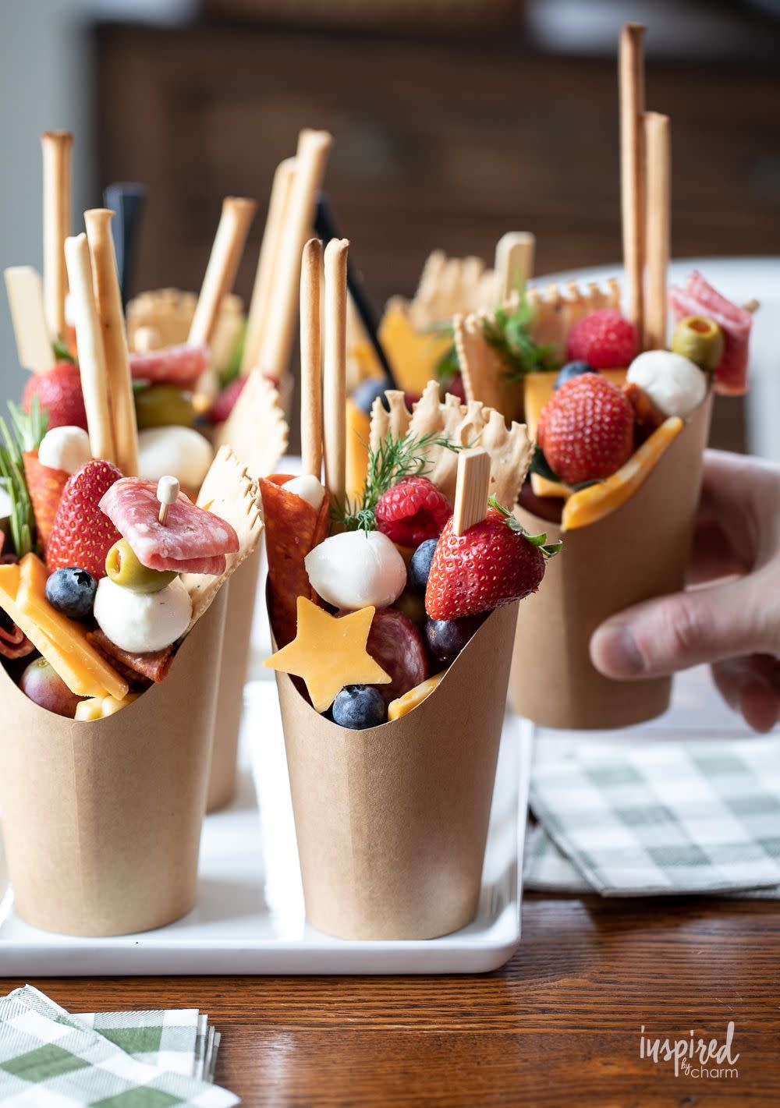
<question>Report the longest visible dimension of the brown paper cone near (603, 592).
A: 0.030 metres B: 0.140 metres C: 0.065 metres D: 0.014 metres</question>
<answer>B</answer>
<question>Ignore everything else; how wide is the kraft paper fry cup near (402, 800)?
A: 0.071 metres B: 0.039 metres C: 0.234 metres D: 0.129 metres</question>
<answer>A</answer>
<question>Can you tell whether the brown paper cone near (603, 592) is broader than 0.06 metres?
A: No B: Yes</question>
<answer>B</answer>
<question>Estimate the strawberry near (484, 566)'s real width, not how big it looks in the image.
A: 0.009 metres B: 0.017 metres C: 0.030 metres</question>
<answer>C</answer>
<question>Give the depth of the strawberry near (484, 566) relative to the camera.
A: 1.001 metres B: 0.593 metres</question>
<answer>B</answer>
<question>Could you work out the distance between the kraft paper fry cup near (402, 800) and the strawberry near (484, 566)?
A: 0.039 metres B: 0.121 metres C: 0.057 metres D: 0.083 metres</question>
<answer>D</answer>
